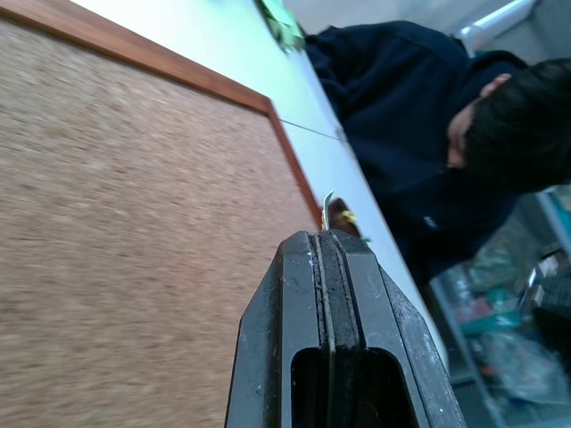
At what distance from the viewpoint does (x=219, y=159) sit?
18.3cm

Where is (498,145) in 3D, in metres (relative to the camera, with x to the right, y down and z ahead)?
(0.339, -0.113, 0.556)

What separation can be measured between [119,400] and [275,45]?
47.4 centimetres

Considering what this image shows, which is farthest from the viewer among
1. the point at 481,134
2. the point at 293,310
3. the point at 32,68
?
the point at 481,134

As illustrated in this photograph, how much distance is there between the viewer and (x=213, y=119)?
19.4 centimetres

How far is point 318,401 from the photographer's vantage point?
6.0 cm

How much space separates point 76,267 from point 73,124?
4.9 cm

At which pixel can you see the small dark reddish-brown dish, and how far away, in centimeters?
(342,218), 36.7 centimeters

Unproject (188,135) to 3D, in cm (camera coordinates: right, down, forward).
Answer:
(-4.6, -3.9, 16.7)

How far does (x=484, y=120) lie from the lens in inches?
22.12

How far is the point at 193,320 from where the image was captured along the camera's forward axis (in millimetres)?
121

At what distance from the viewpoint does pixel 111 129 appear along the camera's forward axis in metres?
0.125

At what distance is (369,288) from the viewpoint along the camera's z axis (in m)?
0.068

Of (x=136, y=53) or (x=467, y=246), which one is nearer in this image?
(x=136, y=53)

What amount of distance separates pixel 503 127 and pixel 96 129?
593mm

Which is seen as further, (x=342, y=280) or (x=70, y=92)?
(x=70, y=92)

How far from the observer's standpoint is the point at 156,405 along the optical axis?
0.317 ft
